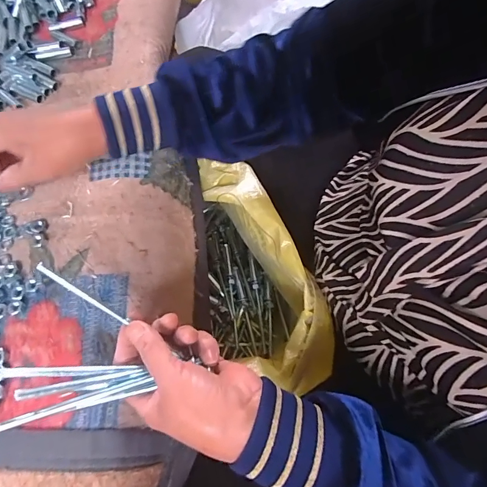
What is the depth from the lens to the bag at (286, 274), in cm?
48.2
